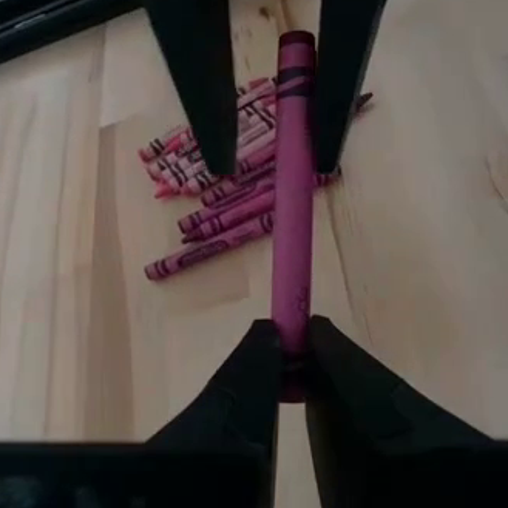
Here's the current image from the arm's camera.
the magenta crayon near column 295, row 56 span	6.9 centimetres
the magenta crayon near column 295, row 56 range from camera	10.8 centimetres
